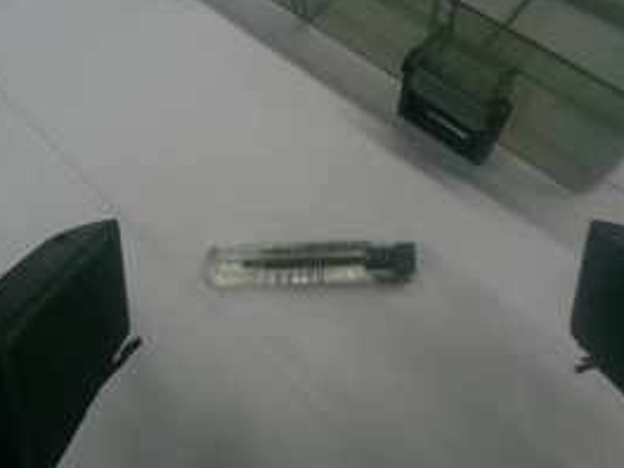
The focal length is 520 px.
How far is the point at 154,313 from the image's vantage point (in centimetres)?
13.6

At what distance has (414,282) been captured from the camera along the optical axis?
0.13 m

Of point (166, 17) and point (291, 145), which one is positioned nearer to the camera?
point (291, 145)

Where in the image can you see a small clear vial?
(308, 265)

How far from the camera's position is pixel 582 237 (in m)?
0.13

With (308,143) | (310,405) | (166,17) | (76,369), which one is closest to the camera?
(76,369)

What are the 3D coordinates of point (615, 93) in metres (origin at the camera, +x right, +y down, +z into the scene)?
(0.056, -0.026, 0.096)

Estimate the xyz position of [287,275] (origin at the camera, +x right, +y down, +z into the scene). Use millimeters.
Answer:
(-6, 11, 133)

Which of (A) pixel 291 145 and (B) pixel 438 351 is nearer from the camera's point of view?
(B) pixel 438 351

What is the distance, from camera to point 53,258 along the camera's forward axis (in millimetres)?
77

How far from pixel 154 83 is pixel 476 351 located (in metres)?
0.12

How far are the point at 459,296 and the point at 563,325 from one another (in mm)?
25

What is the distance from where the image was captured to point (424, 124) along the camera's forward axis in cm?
13.4

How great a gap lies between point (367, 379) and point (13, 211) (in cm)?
11.3

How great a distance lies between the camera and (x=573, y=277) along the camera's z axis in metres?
0.13

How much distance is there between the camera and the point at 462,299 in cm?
12.8

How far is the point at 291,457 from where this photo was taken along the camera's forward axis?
0.397 feet

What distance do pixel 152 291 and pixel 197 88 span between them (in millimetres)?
64

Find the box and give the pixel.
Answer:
[556,46]
